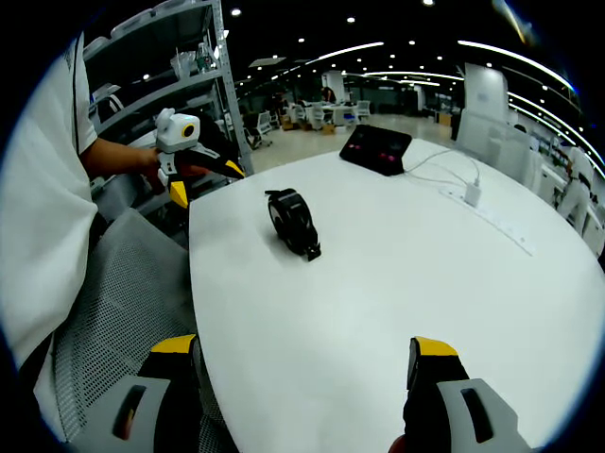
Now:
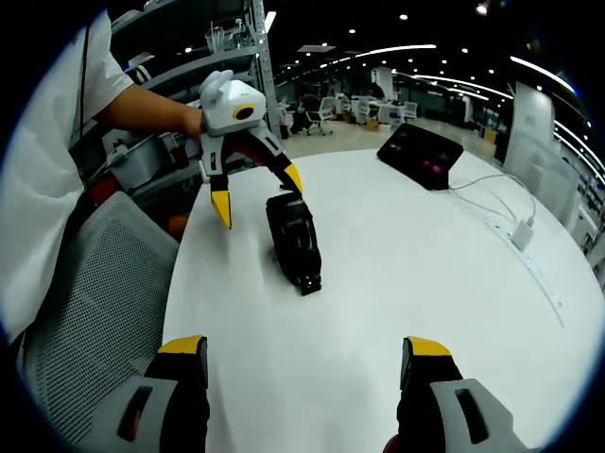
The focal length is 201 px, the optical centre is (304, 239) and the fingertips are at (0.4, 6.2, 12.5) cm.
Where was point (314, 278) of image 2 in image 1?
[314, 247]
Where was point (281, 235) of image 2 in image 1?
[286, 217]
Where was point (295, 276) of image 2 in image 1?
[300, 247]
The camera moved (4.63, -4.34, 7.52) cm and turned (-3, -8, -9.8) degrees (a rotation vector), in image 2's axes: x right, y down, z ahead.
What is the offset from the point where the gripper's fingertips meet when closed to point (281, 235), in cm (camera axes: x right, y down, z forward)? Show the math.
Match in image 1: (286, 217)
Lens distortion: small
With the camera's turn undone = (286, 217) rotated by (3, 8, 9.8) degrees = (319, 206)
Shift in x = 319 - 281 = 38 px
Pixels from centre = 319 - 304 = 15 px
Depth = (focal length × move right - pixels from centre × move ahead) / shift = (201 × 4.63 - 15 × 7.52) / 38 = (930.63 - 112.8) / 38 = 817.83 / 38 = 21.5 cm
Right of the camera = (x - centre x) × depth / focal length = (281 - 304) × 21.5 / 201 = -2.5 cm
Down from the camera = (y - centre y) × depth / focal length = (235 - 239) × 21.5 / 201 = -0.4 cm
Offset = (right, down, depth) - fingertips = (-2.5, -0.4, 21.5) - (0.4, 6.2, 12.5) = (-2.9, -6.6, 9.0) cm
Is that point where the fingertips would close? no
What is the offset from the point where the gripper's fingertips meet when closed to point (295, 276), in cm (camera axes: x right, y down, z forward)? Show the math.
Match in image 1: (300, 247)
Lens distortion: small
With the camera's turn undone = (300, 247) rotated by (3, 8, 9.8) degrees = (328, 238)
Shift in y = 238 - 276 = -38 px
Pixels from centre = 238 - 239 = -1 px
Depth = (focal length × move down - pixels from centre × move ahead) / shift = (201 × (-4.34) - (-1) × 7.52) / (-38) = (-872.34 - (-7.52)) / (-38) = -864.82 / (-38) = 22.8 cm
Right of the camera = (x - centre x) × depth / focal length = (295 - 304) × 22.8 / 201 = -1.0 cm
Down from the camera = (y - centre y) × depth / focal length = (276 - 239) × 22.8 / 201 = 4.2 cm
Offset = (right, down, depth) - fingertips = (-1.0, 4.2, 22.8) - (0.4, 6.2, 12.5) = (-1.4, -2.0, 10.3) cm
Is that point where the fingertips would close? no
